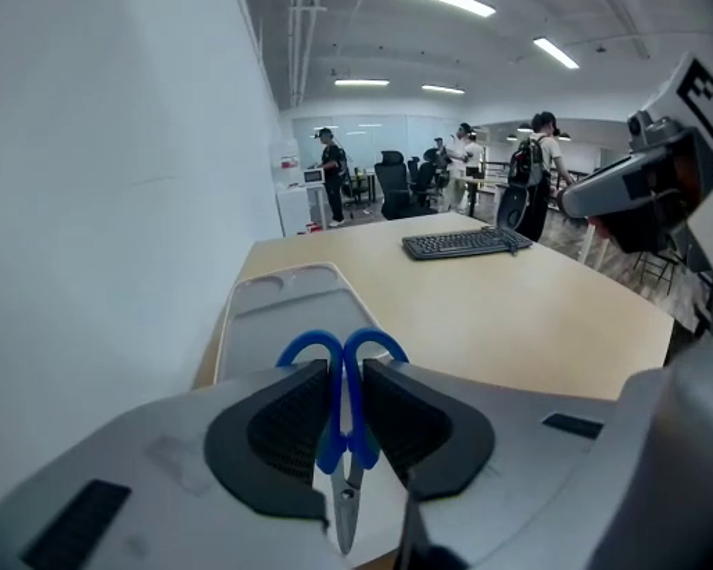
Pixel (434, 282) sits 48.8 centimetres from the camera.
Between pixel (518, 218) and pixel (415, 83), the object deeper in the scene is pixel (415, 83).
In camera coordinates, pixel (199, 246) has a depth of 37.0 centimetres.
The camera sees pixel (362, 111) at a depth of 411.9 centimetres.
